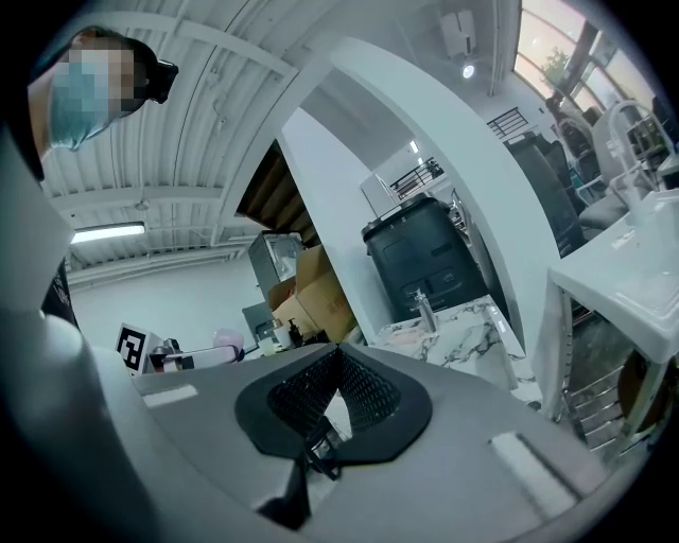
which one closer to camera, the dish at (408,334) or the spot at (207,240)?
dish at (408,334)
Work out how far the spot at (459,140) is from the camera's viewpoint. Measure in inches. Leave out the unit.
15.4
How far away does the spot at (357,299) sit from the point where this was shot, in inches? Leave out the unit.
40.1
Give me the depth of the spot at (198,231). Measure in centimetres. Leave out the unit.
216.3
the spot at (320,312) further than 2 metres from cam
no
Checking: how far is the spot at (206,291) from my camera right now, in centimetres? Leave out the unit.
255.3
